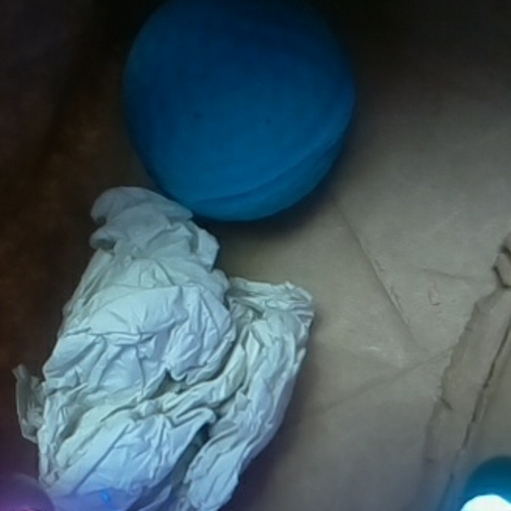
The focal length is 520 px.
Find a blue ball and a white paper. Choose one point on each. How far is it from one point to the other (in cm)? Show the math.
Blue ball: at (239, 89), depth: about 8.6 cm
White paper: at (173, 365), depth: about 8.2 cm
Offset in the image plane: about 4.7 cm
Depth offset = 8.6 - 8.2 = 0.4 cm
Total distance = sqrt(offset in the image plane^2 + depth offset^2) = sqrt(4.7^2 + 0.4^2) = 4.7 cm
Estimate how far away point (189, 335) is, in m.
0.083
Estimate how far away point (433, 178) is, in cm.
10.1
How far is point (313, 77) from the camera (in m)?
0.086
